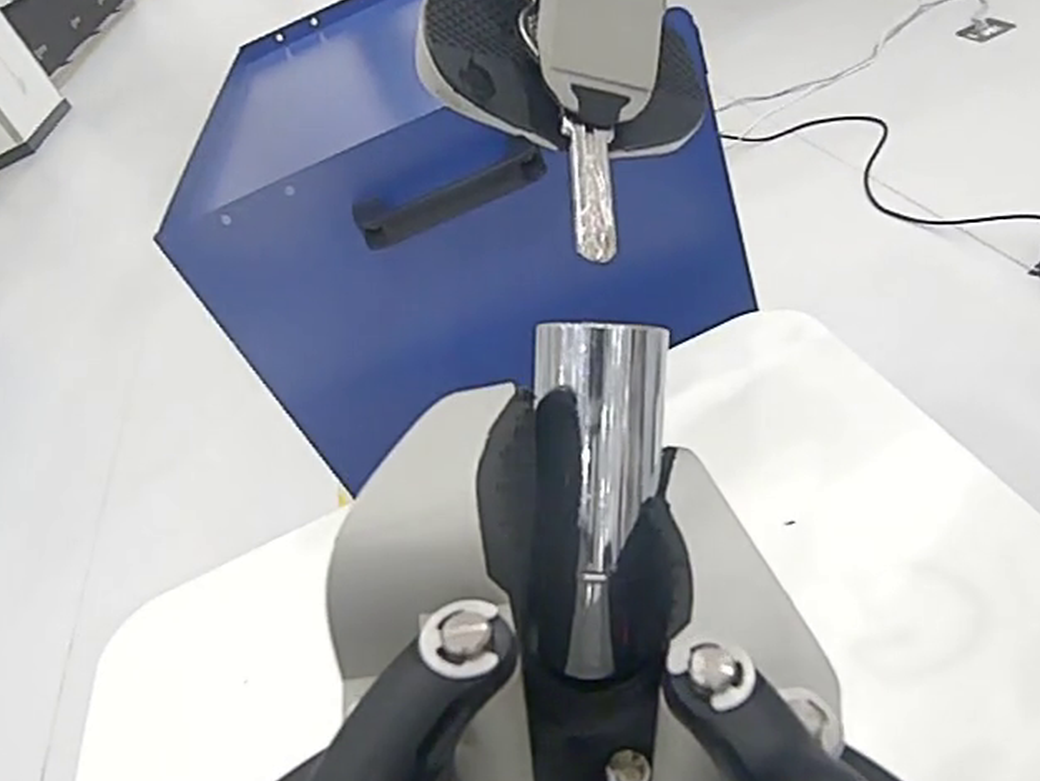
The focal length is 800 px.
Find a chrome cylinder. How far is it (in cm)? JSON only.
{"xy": [612, 368], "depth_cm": 10.9}
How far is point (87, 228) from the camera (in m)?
3.633
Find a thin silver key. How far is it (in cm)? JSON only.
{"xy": [588, 143], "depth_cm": 14.4}
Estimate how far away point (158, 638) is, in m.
0.578
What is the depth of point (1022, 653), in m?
0.372
